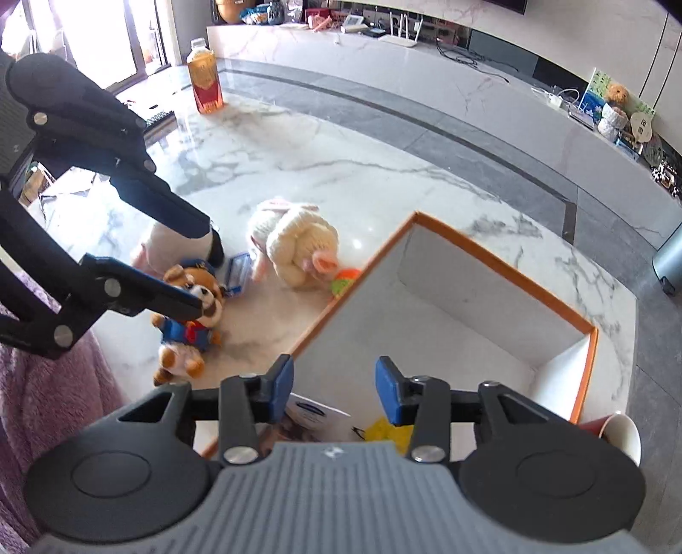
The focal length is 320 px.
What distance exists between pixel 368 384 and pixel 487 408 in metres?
0.205

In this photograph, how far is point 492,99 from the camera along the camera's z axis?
1188 millimetres

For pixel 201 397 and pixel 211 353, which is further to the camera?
pixel 211 353

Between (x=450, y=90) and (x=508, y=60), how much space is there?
0.415 m

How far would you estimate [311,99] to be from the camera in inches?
53.00

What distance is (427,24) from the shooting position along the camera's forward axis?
1.211 meters

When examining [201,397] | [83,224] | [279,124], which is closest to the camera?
[201,397]

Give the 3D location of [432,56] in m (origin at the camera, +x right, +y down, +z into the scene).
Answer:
(0.424, -1.067, 1.160)

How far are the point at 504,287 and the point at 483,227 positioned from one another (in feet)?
0.513

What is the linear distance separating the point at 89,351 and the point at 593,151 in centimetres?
185.3

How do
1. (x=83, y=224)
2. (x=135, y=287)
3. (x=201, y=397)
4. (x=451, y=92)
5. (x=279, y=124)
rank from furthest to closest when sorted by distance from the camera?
(x=451, y=92) > (x=279, y=124) > (x=83, y=224) > (x=135, y=287) > (x=201, y=397)

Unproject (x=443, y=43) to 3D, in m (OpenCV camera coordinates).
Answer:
(0.537, -1.269, 1.244)

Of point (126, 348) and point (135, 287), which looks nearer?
point (135, 287)

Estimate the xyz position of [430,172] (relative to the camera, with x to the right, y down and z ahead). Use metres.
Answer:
(0.128, -0.162, 0.426)

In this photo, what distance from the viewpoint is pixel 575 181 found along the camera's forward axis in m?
1.095

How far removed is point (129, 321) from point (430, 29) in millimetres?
1824

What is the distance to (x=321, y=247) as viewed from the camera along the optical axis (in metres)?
0.297

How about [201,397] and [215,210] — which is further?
[215,210]

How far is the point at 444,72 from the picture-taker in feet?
3.922

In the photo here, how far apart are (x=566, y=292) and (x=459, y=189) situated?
7.99 inches

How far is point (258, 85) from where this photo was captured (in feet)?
4.870

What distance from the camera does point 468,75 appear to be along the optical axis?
1155mm

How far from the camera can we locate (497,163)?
43.26 inches
